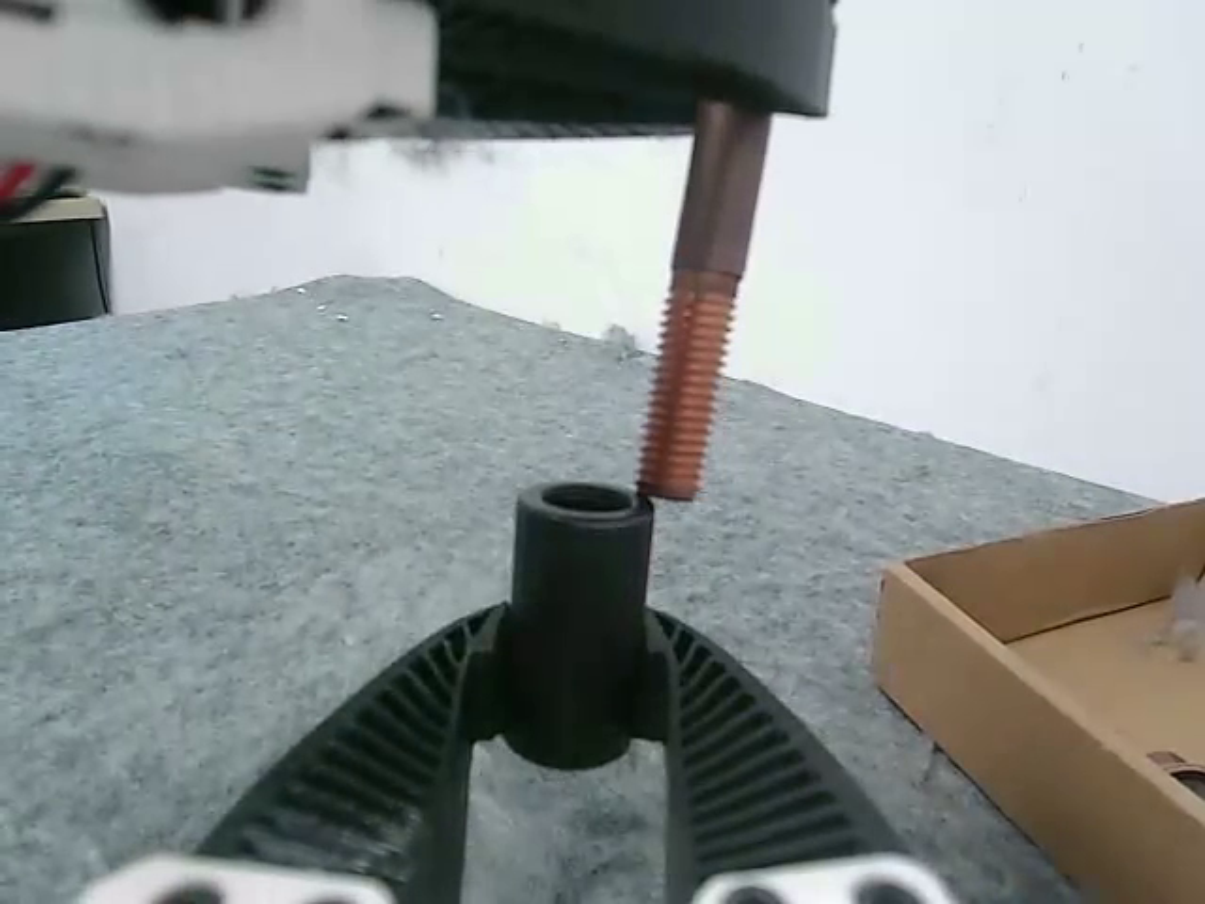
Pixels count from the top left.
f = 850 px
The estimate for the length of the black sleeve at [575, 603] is 39 millimetres.
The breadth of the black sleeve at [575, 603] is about 19 millimetres.
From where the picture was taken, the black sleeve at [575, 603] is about 111 millimetres away.
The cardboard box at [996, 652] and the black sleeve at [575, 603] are 127 millimetres apart.
